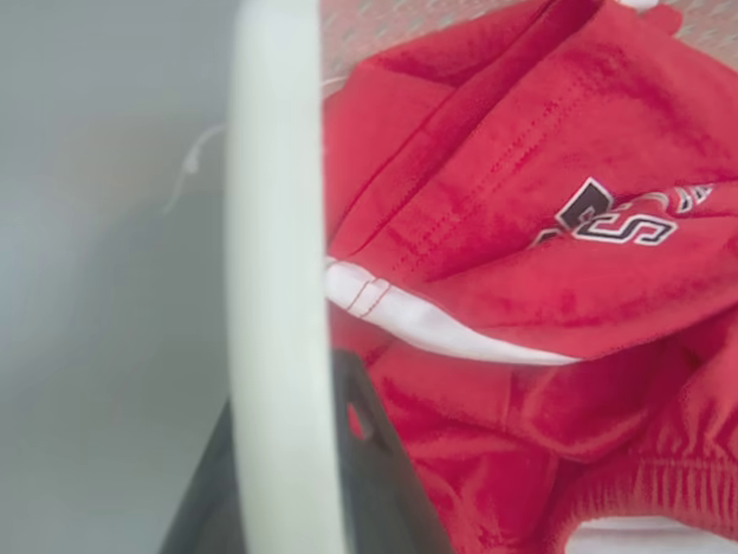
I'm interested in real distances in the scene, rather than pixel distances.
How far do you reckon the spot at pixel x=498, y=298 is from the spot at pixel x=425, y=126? About 7 cm.
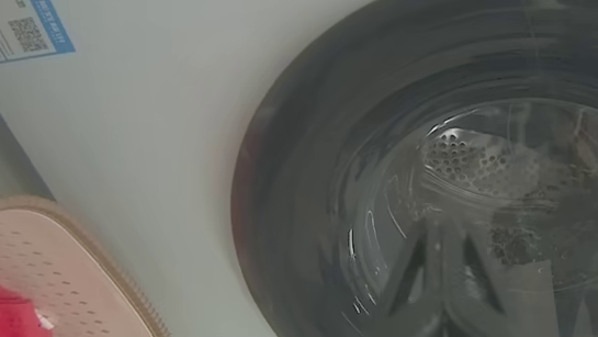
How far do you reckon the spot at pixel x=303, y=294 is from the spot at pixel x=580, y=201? About 26 cm.
